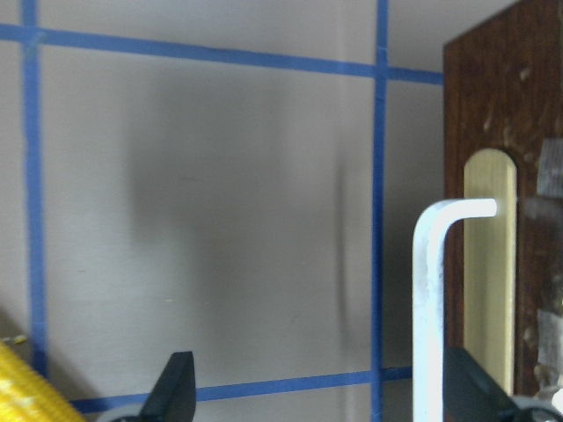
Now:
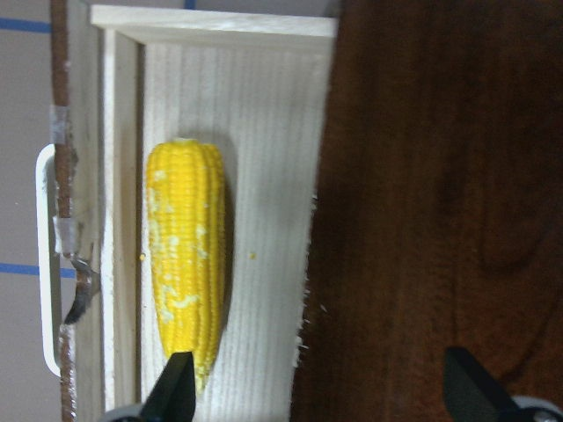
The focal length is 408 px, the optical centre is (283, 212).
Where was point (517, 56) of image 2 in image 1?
out of view
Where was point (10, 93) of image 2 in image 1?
[158, 140]
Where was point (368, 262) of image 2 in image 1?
out of view
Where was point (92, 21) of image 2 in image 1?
out of view
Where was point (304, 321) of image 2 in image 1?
out of view
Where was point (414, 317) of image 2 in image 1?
out of view
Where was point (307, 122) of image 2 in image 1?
out of view
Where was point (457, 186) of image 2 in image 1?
out of view
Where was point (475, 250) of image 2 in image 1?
out of view
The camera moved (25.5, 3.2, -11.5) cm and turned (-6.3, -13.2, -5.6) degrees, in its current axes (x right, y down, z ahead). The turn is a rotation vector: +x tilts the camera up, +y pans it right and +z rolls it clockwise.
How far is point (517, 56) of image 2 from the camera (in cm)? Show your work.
Match in image 1: out of view, so can't triangulate
Depth by eye: about 19.8 cm
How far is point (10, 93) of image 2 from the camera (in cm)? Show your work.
Match in image 1: (158, 140)
Lens distortion: small
Corrected for the turn = (158, 140) rotated by (6.3, 13.2, 5.6) degrees = (263, 89)
Parallax in x = 263 - 10 = 253 px
Pixels from centre = 263 - 283 = -20 px
Depth = (focal length * move right - pixels from centre * move ahead) / parallax = (408 * 25.5 - (-20) * (-11.5)) / 253 = (10404 - 230) / 253 = 10174 / 253 = 40.2 cm
